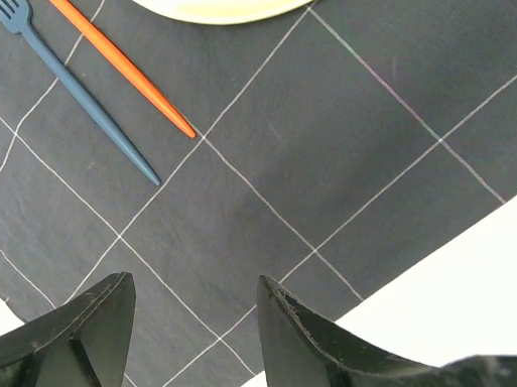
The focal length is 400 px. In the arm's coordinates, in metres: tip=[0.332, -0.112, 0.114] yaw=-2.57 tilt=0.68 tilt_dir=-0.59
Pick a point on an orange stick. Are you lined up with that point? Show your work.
Orange stick: at (121, 66)
Spot straight below the gripper: (249, 221)
Gap right in the image ≈ -0.080 m
Gap up in the image ≈ 0.091 m
Image right, in the arm's axes = (cos(yaw), sin(yaw)) = (cos(-2.57), sin(-2.57)) = (-0.841, -0.541)
Image up, in the arm's axes = (-sin(yaw), cos(yaw)) = (0.541, -0.841)
Move = gap right × image right + gap up × image up = -0.080 × (-0.841, -0.541) + 0.091 × (0.541, -0.841) = (0.117, -0.033) m
New position = tip + move = (0.332, -0.112) + (0.117, -0.033) = (0.449, -0.145) m
Length of the move = √(0.117² + (-0.033)²) = 0.122 m
Lined up (within 0.02 m)? 0.122 ≥ 0.02, so no
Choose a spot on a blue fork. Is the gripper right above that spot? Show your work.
Blue fork: at (70, 88)
Spot straight below the gripper: (249, 221)
Gap right in the image ≈ -0.117 m
Gap up in the image ≈ 0.079 m
Image right, in the arm's axes = (cos(yaw), sin(yaw)) = (cos(-2.57), sin(-2.57)) = (-0.841, -0.541)
Image up, in the arm's axes = (-sin(yaw), cos(yaw)) = (0.541, -0.841)
Move = gap right × image right + gap up × image up = -0.117 × (-0.841, -0.541) + 0.079 × (0.541, -0.841) = (0.141, -0.003) m
New position = tip + move = (0.332, -0.112) + (0.141, -0.003) = (0.473, -0.115) m
Length of the move = √(0.141² + (-0.003)²) = 0.141 m
Lined up (within 0.02 m)? 0.141 ≥ 0.02, so no
